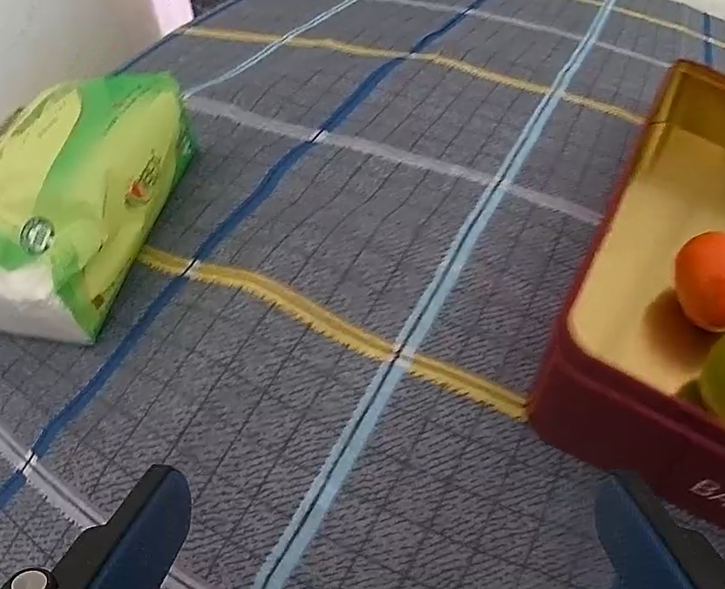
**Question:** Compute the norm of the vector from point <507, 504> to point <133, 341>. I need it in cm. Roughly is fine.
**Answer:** 16 centimeters

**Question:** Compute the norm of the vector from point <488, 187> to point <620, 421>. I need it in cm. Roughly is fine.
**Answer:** 14 centimeters

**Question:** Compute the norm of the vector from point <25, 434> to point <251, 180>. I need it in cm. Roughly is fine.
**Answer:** 16 centimeters

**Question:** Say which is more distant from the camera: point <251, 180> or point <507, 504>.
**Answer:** point <251, 180>

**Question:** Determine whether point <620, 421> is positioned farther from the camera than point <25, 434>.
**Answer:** no

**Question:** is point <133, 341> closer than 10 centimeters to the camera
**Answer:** no

